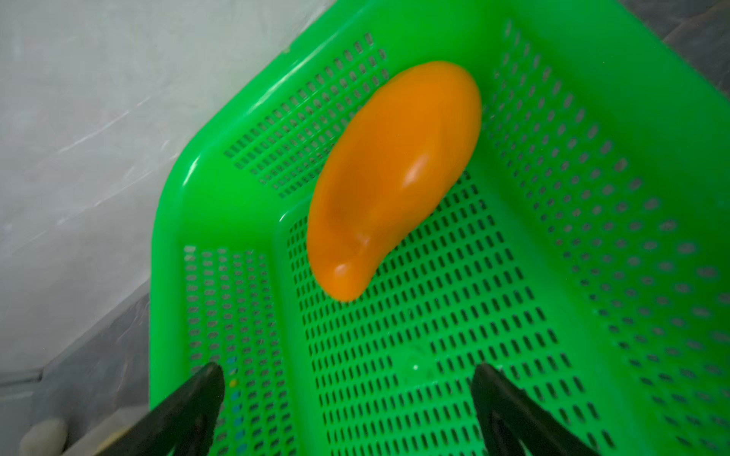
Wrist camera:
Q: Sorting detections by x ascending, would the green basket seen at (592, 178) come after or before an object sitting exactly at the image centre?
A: after
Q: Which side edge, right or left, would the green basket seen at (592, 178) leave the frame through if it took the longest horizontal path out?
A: left
